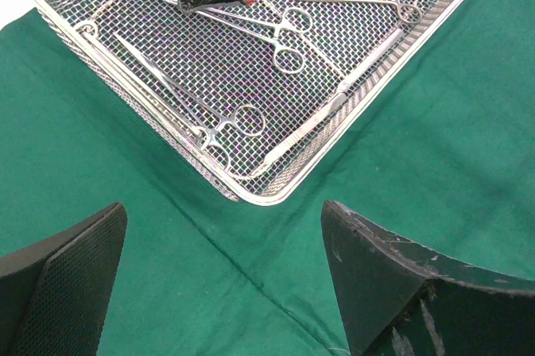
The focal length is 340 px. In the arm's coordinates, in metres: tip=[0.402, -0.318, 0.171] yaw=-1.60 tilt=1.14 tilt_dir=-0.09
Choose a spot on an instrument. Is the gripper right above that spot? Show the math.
Instrument: pixel (246, 119)
Going straight down, the gripper lands at: (201, 234)
Gap right in the image ≈ 0.038 m
Gap up in the image ≈ 0.102 m
Image right, in the arm's axes = (cos(yaw), sin(yaw)) = (cos(-1.60), sin(-1.60)) = (-0.029, -1.000)
Image up, in the arm's axes = (-sin(yaw), cos(yaw)) = (1.000, -0.029)
Move = gap right · image right + gap up · image up = 0.038 · (-0.029, -1.000) + 0.102 · (1.000, -0.029) = (0.101, -0.041) m
New position = tip + move = (0.402, -0.318) + (0.101, -0.041) = (0.503, -0.359) m
Length of the move = √(0.101² + (-0.041)²) = 0.109 m
Lined up (within 0.02 m)? 0.109 ≥ 0.02, so no
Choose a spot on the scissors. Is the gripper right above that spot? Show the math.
Scissors: pixel (284, 25)
Going straight down, the gripper lands at: (201, 234)
Gap right in the image ≈ 0.075 m
Gap up in the image ≈ 0.200 m
Image right, in the arm's axes = (cos(yaw), sin(yaw)) = (cos(-1.60), sin(-1.60)) = (-0.029, -1.000)
Image up, in the arm's axes = (-sin(yaw), cos(yaw)) = (1.000, -0.029)
Move = gap right · image right + gap up · image up = 0.075 · (-0.029, -1.000) + 0.200 · (1.000, -0.029) = (0.198, -0.081) m
New position = tip + move = (0.402, -0.318) + (0.198, -0.081) = (0.600, -0.399) m
Length of the move = √(0.198² + (-0.081)²) = 0.214 m
Lined up (within 0.02 m)? 0.214 ≥ 0.02, so no
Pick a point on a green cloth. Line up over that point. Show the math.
Green cloth: pixel (17, 147)
Going straight down, the gripper lands at: (201, 234)
Gap right in the image ≈ -0.153 m
Gap up in the image ≈ 0.068 m
Image right, in the arm's axes = (cos(yaw), sin(yaw)) = (cos(-1.60), sin(-1.60)) = (-0.029, -1.000)
Image up, in the arm's axes = (-sin(yaw), cos(yaw)) = (1.000, -0.029)
Move = gap right · image right + gap up · image up = -0.153 · (-0.029, -1.000) + 0.068 · (1.000, -0.029) = (0.072, 0.151) m
New position = tip + move = (0.402, -0.318) + (0.072, 0.151) = (0.474, -0.167) m
Length of the move = √(0.072² + 0.151²) = 0.167 m
Lined up already (within 0.02 m)? 0.167 ≥ 0.02, so no
